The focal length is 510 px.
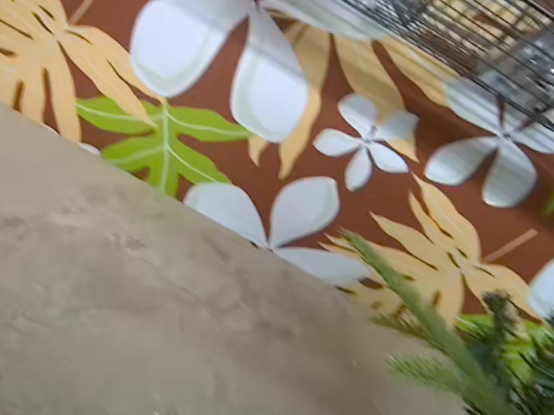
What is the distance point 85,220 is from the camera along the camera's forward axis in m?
0.454

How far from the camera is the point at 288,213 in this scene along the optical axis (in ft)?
1.933

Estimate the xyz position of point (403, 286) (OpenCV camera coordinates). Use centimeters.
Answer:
(5.8, 3.5, 26.2)

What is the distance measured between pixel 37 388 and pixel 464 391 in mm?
256

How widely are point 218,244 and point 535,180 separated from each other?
0.324m

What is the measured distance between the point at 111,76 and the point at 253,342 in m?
0.283

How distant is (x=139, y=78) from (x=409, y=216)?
321 millimetres

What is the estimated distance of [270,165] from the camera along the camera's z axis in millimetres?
556

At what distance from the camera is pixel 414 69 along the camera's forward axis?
50.4cm

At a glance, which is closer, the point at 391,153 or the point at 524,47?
the point at 524,47

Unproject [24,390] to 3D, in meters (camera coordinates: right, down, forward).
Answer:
(-0.168, 0.114, 0.318)

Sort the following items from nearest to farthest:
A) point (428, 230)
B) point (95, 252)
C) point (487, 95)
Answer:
point (95, 252) < point (487, 95) < point (428, 230)

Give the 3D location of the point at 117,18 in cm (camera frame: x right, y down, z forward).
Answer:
(-15.5, -17.0, 46.9)

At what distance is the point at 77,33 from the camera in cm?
47.6

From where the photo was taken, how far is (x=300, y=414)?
452 millimetres

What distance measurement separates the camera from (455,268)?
62.6cm

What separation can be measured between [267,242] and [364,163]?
14.0cm

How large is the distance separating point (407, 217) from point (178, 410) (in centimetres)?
32.7

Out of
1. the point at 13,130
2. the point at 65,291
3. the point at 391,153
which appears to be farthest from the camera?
the point at 391,153

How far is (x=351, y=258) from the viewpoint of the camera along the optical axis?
2.037 ft

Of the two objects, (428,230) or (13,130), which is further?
(428,230)

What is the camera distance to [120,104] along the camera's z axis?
516 mm

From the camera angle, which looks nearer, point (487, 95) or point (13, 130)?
point (13, 130)
